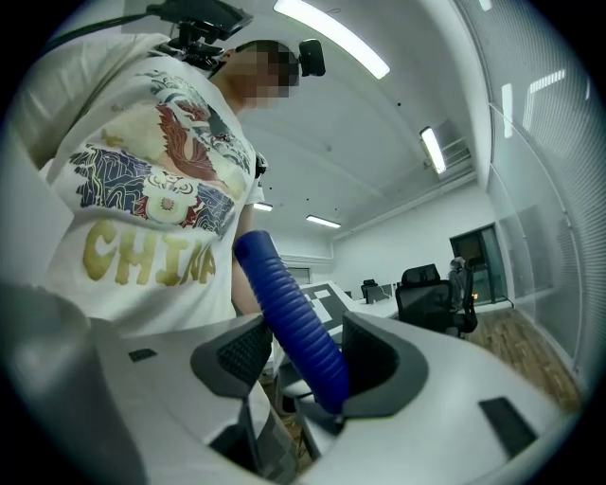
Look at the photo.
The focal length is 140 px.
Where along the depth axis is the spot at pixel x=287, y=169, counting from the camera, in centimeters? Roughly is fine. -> It's roughly 347 cm from the lens.
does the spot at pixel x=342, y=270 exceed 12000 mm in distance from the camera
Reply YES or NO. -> NO
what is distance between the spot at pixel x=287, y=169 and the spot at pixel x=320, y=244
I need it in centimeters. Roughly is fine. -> roughly 330 cm
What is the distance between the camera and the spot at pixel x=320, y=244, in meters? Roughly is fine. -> Roughly 5.81 m.
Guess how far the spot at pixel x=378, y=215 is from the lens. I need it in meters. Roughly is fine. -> I'd estimate 4.53 m.
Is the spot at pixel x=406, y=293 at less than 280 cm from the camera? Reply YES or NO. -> YES
